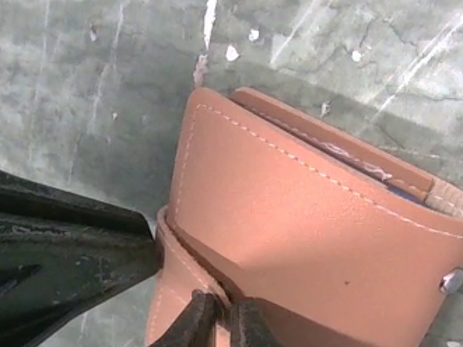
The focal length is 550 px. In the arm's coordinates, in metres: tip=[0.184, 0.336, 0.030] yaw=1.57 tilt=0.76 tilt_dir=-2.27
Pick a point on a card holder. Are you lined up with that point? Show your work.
Card holder: pixel (290, 214)
Where the gripper would land, going straight down: (275, 274)
Error right in the picture ≈ 0.015 m
Error up in the picture ≈ 0.028 m
Picture right, in the arm's axes = (cos(yaw), sin(yaw)) = (cos(1.57), sin(1.57)) = (0.001, 1.000)
Picture up, in the arm's axes = (-sin(yaw), cos(yaw)) = (-1.000, 0.001)
Move = error right * picture right + error up * picture up = 0.015 * (0.001, 1.000) + 0.028 * (-1.000, 0.001) = (-0.028, 0.015) m
New position = tip + move = (0.184, 0.336) + (-0.028, 0.015) = (0.156, 0.351) m
Distance to move = sqrt((-0.028)^2 + 0.015^2) = 0.032 m
Lined up (within 0.02 m)? 0.032 >= 0.02, so no
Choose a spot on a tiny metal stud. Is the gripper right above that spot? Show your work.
Tiny metal stud: pixel (452, 279)
Where the gripper would land, going straight down: (275, 274)
Error right in the picture ≈ 0.053 m
Error up in the picture ≈ 0.020 m
Picture right, in the arm's axes = (cos(yaw), sin(yaw)) = (cos(1.57), sin(1.57)) = (0.001, 1.000)
Picture up, in the arm's axes = (-sin(yaw), cos(yaw)) = (-1.000, 0.001)
Move = error right * picture right + error up * picture up = 0.053 * (0.001, 1.000) + 0.020 * (-1.000, 0.001) = (-0.020, 0.053) m
New position = tip + move = (0.184, 0.336) + (-0.020, 0.053) = (0.164, 0.389) m
Distance to move = sqrt((-0.020)^2 + 0.053^2) = 0.057 m
Lined up (within 0.02 m)? 0.057 >= 0.02, so no
